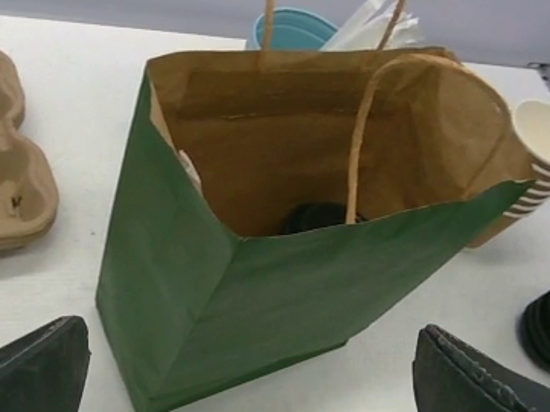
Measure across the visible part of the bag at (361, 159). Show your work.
Actual span ≈ 28.5 cm
Opposite edges: (103, 256), (505, 106)
Apparent span = √((505 − 103)² + (256 − 106)²) = 429 px
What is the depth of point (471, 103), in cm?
39.2
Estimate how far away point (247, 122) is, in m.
0.384
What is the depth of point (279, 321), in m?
0.387
